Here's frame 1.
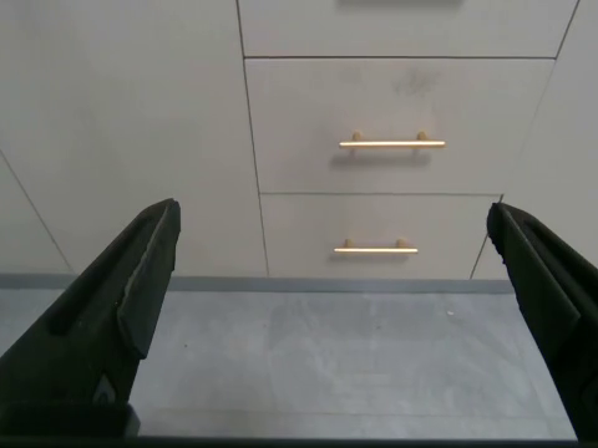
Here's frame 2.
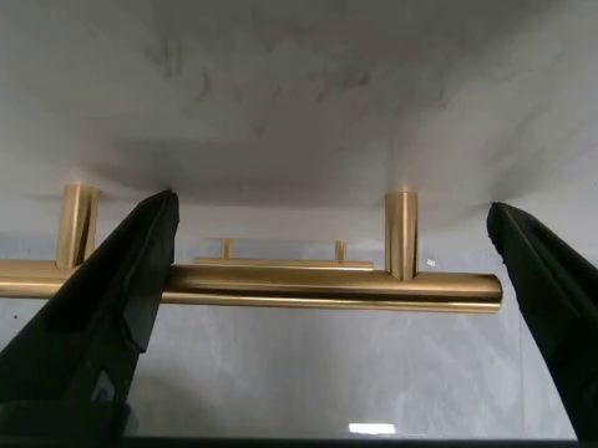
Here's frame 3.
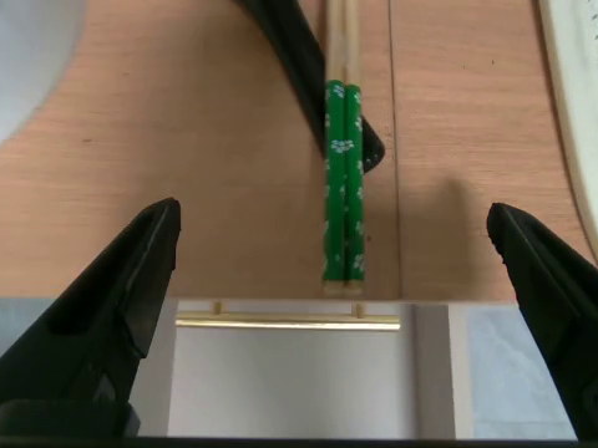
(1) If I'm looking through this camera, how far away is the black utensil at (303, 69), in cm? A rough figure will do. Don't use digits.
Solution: Sixteen centimetres
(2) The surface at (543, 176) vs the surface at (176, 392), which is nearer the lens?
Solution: The surface at (543, 176)
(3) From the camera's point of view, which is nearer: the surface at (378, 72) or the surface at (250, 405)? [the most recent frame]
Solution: The surface at (378, 72)
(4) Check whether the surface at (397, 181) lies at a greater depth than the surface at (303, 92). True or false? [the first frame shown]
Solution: True
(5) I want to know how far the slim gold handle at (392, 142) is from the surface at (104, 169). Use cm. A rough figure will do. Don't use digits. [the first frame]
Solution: Forty-seven centimetres
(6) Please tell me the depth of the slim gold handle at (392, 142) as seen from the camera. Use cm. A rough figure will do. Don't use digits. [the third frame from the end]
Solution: Sixty-two centimetres
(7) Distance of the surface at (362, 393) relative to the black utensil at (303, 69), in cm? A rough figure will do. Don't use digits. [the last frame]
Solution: Forty-six centimetres
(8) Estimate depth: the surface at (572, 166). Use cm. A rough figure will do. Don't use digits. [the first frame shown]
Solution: Sixty-six centimetres
